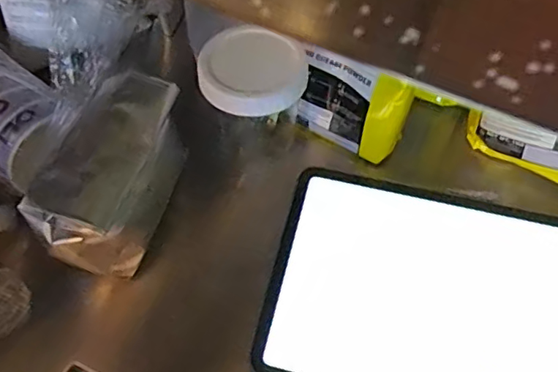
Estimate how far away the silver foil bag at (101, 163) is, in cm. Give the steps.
Edges: (152, 76), (66, 263)
Actual size ≈ 16.2 cm
Size in the image = √((152 - 66)² + (263 - 76)²) = 206 px
Focal length ≈ 550 px
Depth = focal length × actual size / size in the image = 550 × 16.2 / 206 = 43.3 cm
